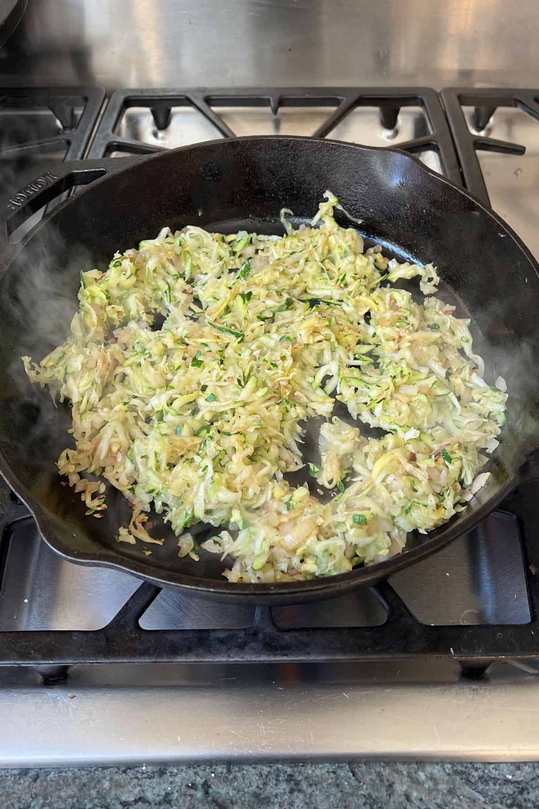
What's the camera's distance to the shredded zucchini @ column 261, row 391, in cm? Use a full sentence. The z-distance from the camera to the shredded zucchini @ column 261, row 391 is 55.8cm.
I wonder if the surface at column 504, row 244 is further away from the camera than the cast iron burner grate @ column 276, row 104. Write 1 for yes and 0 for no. 0
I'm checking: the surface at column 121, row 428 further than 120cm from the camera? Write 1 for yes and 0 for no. 0
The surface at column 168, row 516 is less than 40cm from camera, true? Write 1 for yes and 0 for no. 0
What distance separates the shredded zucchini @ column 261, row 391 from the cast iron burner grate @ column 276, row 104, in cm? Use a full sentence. The Euclidean distance from the shredded zucchini @ column 261, row 391 to the cast iron burner grate @ column 276, row 104 measures 26.7cm.
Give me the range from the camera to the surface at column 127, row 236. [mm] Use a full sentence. The camera sees the surface at column 127, row 236 at a depth of 637mm.
